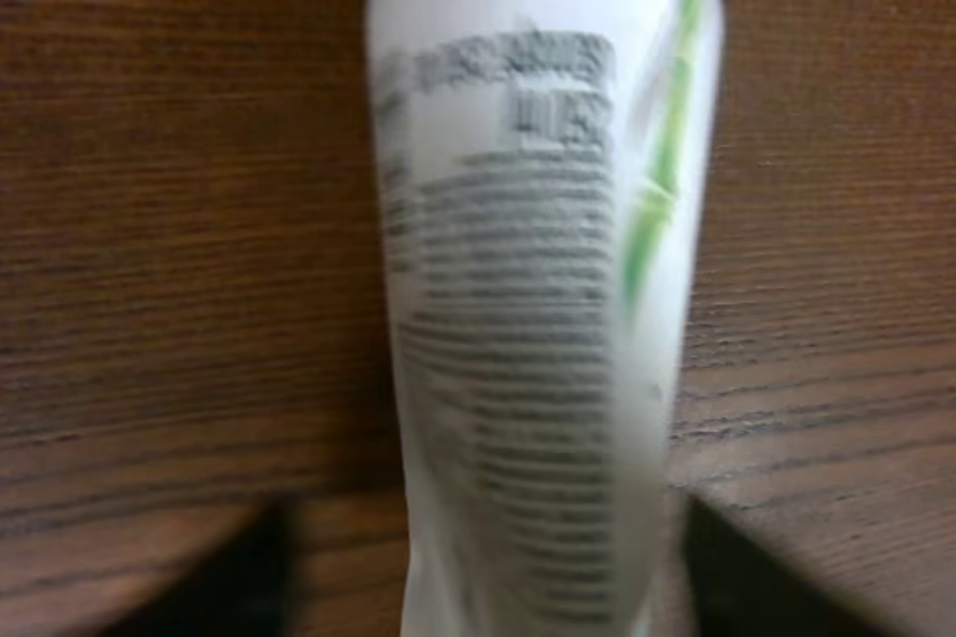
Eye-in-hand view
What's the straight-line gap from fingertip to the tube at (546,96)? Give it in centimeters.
It measures 6.7 centimeters.
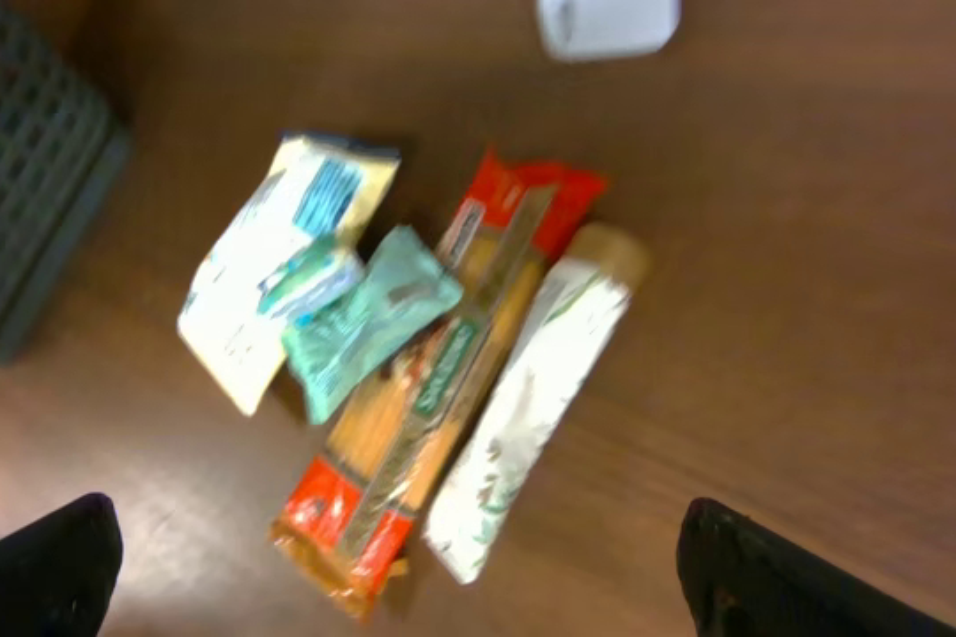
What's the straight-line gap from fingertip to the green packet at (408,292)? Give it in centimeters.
It measures 26.9 centimeters.
